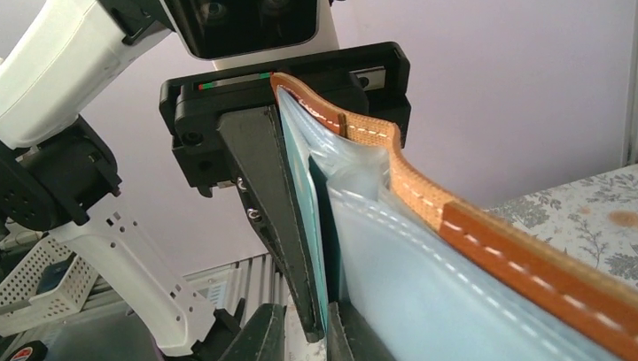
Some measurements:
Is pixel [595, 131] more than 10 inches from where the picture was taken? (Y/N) Y
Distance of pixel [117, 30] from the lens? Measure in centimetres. I'd estimate 22.6 centimetres.
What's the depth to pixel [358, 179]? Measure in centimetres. Roughly 7.6 centimetres.
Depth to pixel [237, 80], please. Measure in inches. Approximately 5.8 inches.
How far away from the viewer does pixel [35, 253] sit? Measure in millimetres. 970 millimetres from the camera.
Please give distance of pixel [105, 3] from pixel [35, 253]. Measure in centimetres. Roughly 103.0 centimetres in a straight line.
